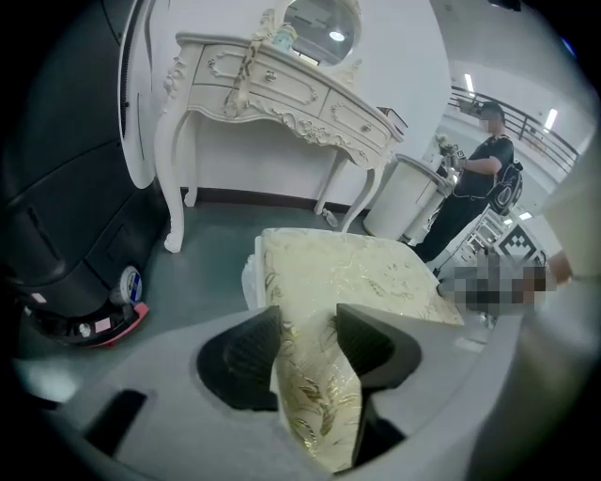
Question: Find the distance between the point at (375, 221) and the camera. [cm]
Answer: approximately 124.4 centimetres

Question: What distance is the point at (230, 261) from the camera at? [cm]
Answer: approximately 56.2 centimetres

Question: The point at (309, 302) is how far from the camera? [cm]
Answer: approximately 12.4 centimetres

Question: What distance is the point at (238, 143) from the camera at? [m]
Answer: approximately 0.652 metres

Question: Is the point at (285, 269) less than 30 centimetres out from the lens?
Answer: yes

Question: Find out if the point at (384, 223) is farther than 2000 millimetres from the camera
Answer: no

